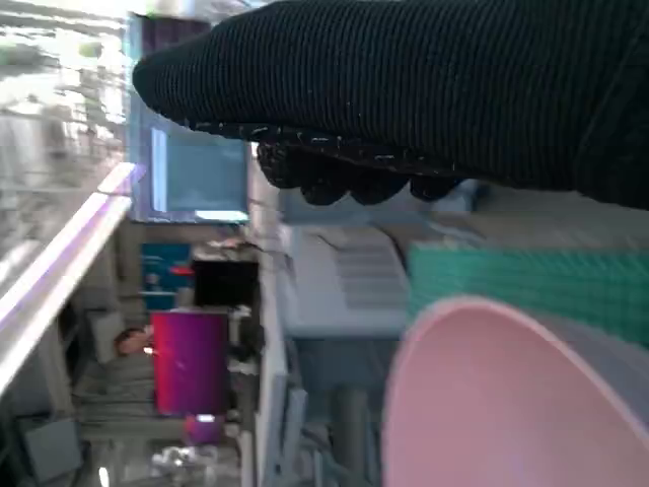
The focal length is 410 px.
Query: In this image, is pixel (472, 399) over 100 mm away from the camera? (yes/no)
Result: Yes
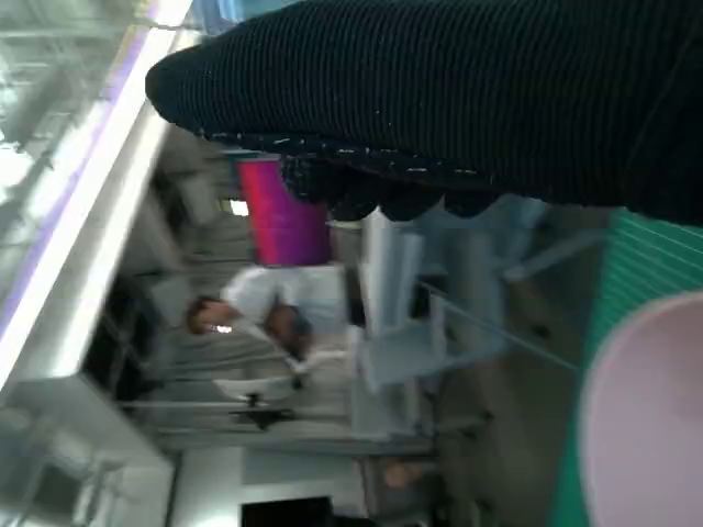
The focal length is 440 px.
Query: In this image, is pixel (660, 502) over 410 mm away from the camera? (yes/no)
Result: No
